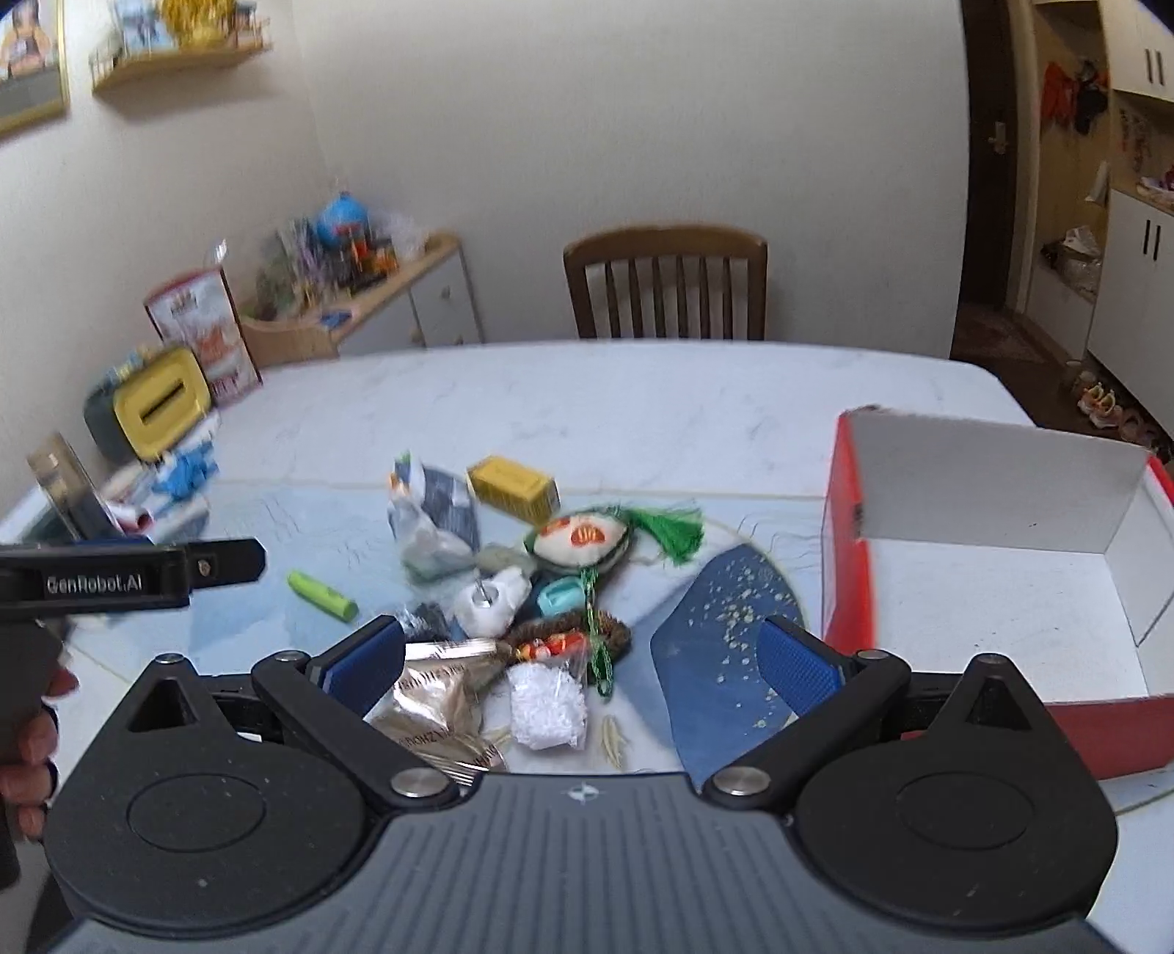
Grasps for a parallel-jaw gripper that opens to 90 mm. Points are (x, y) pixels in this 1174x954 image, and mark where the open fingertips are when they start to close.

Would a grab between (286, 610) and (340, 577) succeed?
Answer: Yes

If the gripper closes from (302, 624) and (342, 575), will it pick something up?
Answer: Yes

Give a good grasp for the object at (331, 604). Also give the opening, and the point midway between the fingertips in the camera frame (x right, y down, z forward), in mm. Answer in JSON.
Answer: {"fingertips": [[307, 615], [337, 583]], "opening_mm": 37, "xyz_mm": [-211, 89, 405]}

